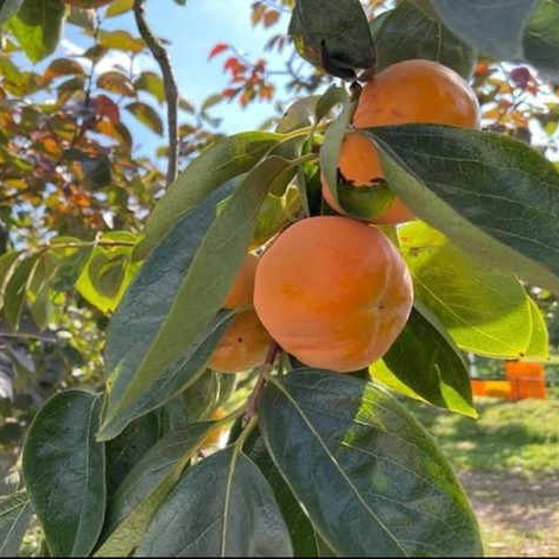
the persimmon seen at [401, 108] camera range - 66 cm
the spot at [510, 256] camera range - 55 cm
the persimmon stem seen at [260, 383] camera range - 67 cm
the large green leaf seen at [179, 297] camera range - 54 cm
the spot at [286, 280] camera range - 61 cm
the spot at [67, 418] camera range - 71 cm
